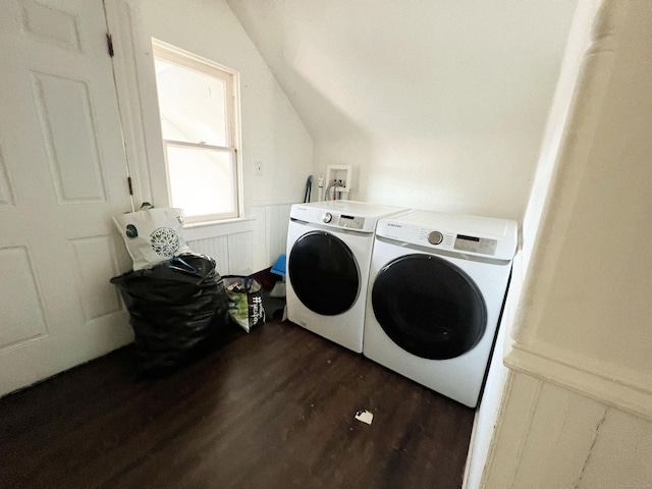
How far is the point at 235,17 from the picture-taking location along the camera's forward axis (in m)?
1.82

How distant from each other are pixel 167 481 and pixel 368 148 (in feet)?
7.50

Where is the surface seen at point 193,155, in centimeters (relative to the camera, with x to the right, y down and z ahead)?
(-105, -70, 210)

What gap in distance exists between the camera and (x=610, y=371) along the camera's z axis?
0.40 metres

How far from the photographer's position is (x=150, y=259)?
4.92 feet

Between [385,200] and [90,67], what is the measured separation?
1950mm

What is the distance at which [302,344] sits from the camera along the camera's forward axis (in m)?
1.79

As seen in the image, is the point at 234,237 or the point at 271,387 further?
the point at 234,237

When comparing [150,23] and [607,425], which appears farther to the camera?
[150,23]

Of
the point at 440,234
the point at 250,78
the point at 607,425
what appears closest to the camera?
the point at 607,425

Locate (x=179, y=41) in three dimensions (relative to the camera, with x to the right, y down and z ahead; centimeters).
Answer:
(-88, -122, 159)

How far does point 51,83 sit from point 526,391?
204 centimetres

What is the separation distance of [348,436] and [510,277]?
1.00 metres

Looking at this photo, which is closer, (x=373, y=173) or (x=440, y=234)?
(x=440, y=234)

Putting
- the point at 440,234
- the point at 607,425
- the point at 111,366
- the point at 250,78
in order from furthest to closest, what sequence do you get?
the point at 250,78 > the point at 111,366 > the point at 440,234 > the point at 607,425

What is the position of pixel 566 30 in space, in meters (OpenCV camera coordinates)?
(1.00, -0.89, 1.10)

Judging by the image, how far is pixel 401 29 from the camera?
1347 mm

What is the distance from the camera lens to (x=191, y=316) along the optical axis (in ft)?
4.87

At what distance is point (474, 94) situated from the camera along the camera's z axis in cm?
151

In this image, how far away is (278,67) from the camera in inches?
80.0

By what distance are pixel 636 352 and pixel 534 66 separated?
4.83ft

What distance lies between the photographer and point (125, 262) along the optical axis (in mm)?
1588

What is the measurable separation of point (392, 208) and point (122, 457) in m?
1.91
